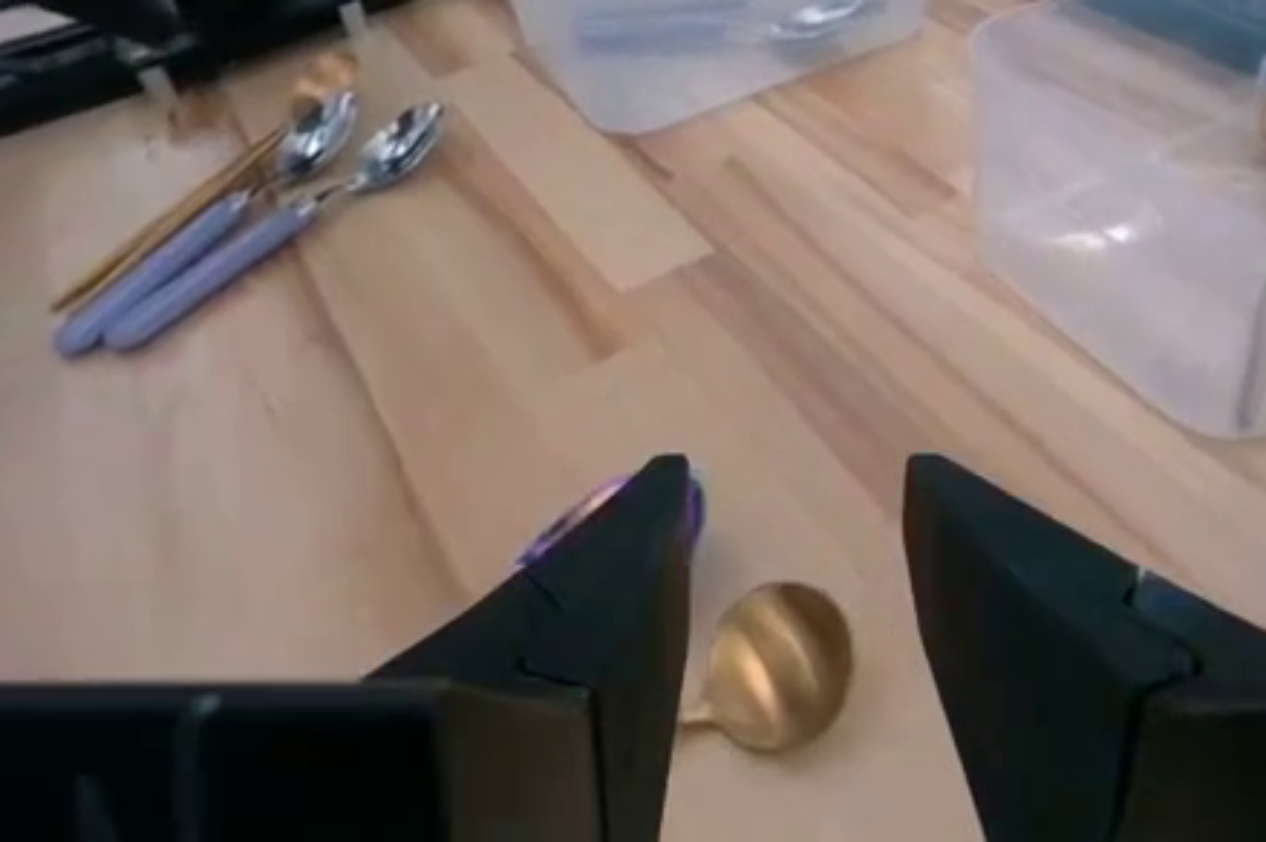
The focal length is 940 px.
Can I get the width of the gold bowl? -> 0.035 m
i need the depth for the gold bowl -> 0.219 m
